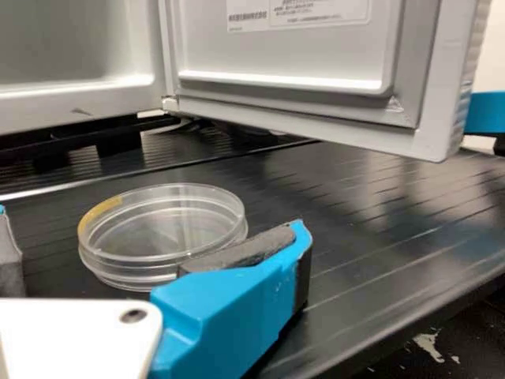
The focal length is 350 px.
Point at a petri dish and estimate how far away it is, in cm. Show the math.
Position in the image: (137, 236)
Edge pixels: (84, 264), (237, 196)
Apparent size = √((237 - 84)² + (264 - 196)²) = 167 px
Physical size ≈ 9.7 cm
Distance from the camera = focal length × physical size / apparent size = 350 × 9.7 / 167 = 20.3 cm
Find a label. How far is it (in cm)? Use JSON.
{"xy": [248, 15], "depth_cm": 31.5}
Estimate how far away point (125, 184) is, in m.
0.32
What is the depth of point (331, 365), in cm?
13.4
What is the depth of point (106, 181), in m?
0.32
